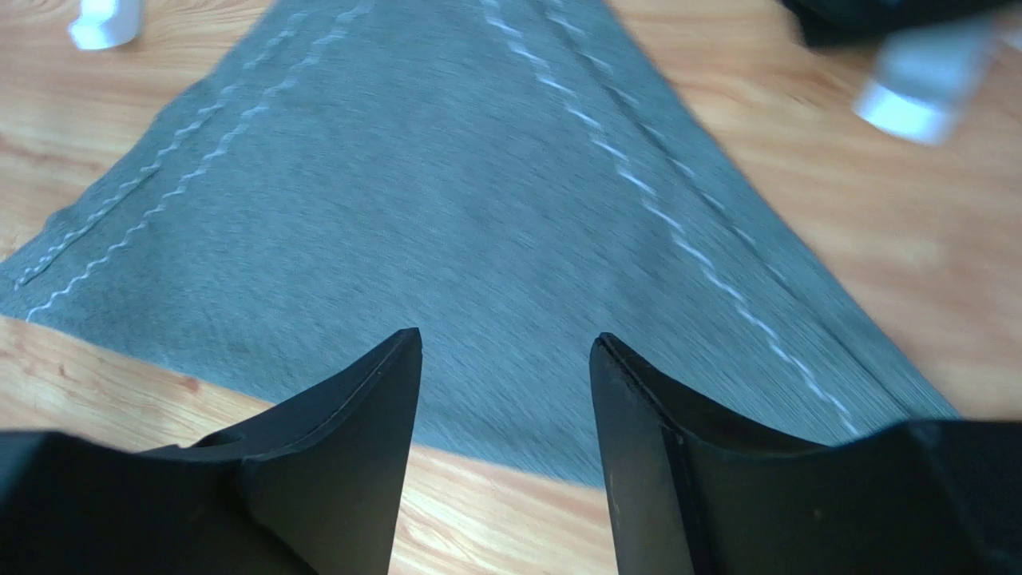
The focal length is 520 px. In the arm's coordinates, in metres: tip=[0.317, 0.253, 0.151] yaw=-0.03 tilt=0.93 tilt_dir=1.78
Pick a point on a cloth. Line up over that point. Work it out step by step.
Cloth: pixel (434, 164)
Where the gripper would land: (579, 320)
Error right in the image ≈ -0.084 m
Error up in the image ≈ 0.089 m
Image right, in the arm's axes = (cos(yaw), sin(yaw)) = (cos(-0.03), sin(-0.03)) = (1.000, -0.030)
Image up, in the arm's axes = (-sin(yaw), cos(yaw)) = (0.030, 1.000)
Move = error right * image right + error up * image up = -0.084 * (1.000, -0.030) + 0.089 * (0.030, 1.000) = (-0.081, 0.092) m
Goal = tip + move = (0.317, 0.253) + (-0.081, 0.092) = (0.236, 0.345) m
Length of the move = sqrt((-0.081)^2 + 0.092^2) = 0.123 m
Already lined up (within 0.02 m)? 0.123 >= 0.02, so no
